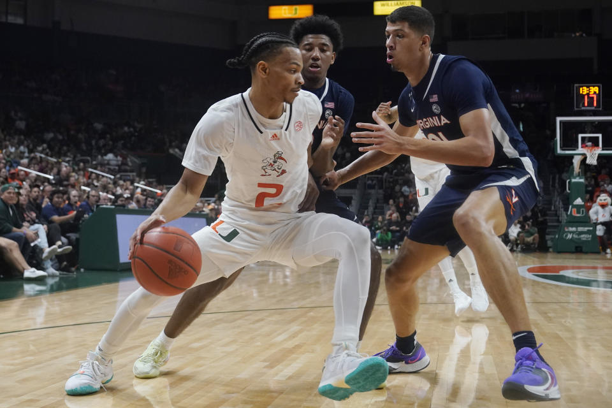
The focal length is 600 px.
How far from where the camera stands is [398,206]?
803 inches

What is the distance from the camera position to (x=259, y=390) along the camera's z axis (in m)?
3.21

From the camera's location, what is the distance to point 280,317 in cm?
579

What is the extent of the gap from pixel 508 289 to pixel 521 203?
0.59 m

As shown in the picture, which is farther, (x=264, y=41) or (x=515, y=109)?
(x=515, y=109)

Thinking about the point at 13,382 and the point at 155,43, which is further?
the point at 155,43

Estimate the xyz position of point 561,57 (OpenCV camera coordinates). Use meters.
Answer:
(10.17, -5.83, 23.75)

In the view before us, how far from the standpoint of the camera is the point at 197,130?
319 centimetres

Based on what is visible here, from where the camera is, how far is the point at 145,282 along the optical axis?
9.57 ft

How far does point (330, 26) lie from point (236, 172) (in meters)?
1.54

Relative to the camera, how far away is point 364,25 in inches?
992

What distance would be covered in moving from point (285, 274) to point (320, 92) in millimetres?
6661

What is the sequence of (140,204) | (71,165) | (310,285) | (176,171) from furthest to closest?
(176,171)
(71,165)
(140,204)
(310,285)

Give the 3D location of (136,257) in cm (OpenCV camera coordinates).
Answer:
(-82, 26, 290)

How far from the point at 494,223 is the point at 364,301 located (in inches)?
31.7

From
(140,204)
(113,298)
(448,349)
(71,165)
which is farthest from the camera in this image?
(71,165)

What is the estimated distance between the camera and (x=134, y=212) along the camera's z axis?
1089cm

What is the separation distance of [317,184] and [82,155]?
19.8m

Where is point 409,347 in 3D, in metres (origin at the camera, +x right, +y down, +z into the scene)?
(0.64, 0.89, 3.70)

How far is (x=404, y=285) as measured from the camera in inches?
144

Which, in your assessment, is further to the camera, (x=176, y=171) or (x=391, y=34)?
(x=176, y=171)

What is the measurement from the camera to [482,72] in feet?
11.3

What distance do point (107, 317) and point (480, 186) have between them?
3922mm
